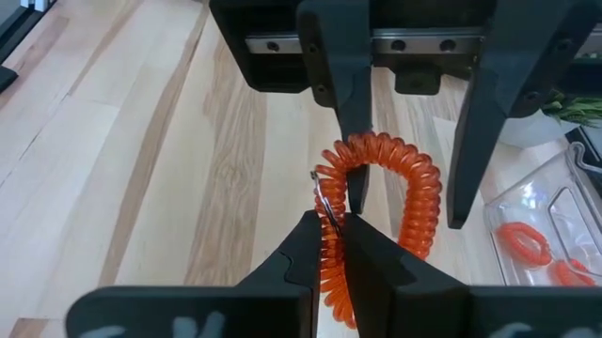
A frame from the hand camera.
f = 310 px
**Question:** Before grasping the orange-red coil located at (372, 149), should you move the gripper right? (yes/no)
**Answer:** Yes.

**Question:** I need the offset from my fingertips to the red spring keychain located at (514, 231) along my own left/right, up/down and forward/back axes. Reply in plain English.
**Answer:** The red spring keychain located at (514, 231) is 23.2 centimetres to the right, 13.0 centimetres down and 20.5 centimetres forward.

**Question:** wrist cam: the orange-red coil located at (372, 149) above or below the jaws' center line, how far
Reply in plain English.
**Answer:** Shift 2.7 centimetres up to line up.

